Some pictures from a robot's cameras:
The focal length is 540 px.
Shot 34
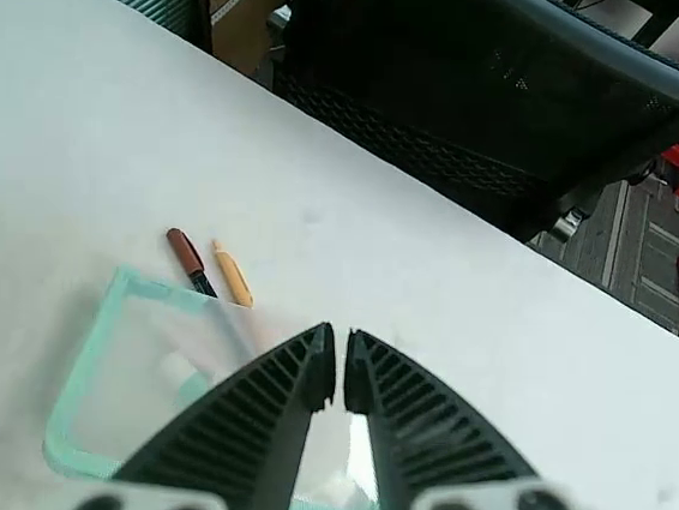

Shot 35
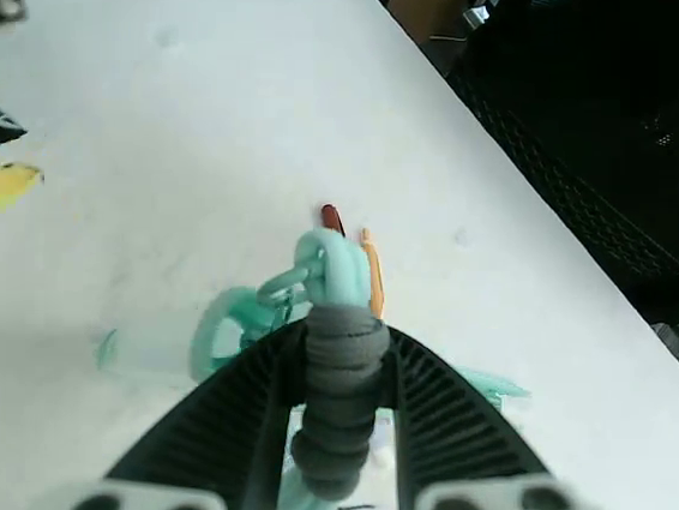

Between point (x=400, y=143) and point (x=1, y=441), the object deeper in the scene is point (x=400, y=143).
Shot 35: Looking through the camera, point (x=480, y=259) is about 44.7 centimetres away.
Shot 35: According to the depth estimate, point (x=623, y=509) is 40.4 centimetres from the camera.
